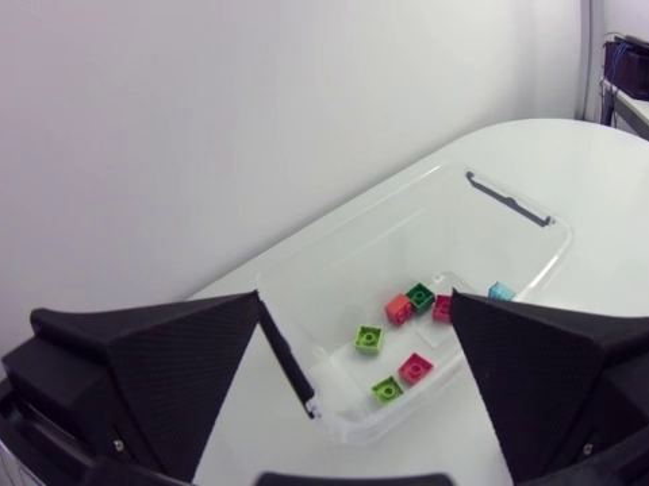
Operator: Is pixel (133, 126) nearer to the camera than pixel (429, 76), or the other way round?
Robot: Pixel (133, 126).
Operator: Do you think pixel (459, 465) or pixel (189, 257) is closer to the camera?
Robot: Pixel (459, 465).
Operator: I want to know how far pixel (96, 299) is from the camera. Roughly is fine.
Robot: 46 centimetres.
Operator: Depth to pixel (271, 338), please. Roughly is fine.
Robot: 24 centimetres.
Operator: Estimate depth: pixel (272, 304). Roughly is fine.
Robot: 30 centimetres.
